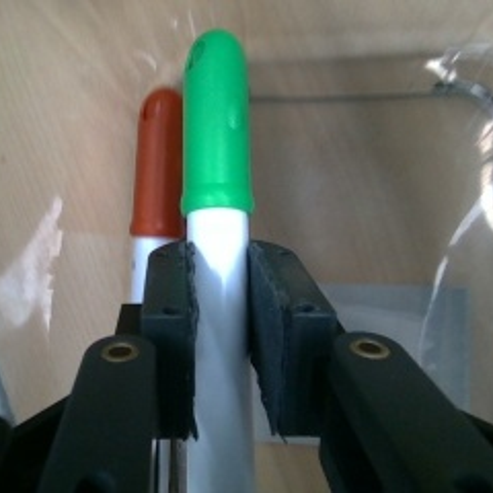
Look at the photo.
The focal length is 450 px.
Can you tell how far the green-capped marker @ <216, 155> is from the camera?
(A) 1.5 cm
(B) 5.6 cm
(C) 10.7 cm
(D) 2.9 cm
C
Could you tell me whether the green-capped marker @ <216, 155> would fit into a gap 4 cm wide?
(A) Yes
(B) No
A
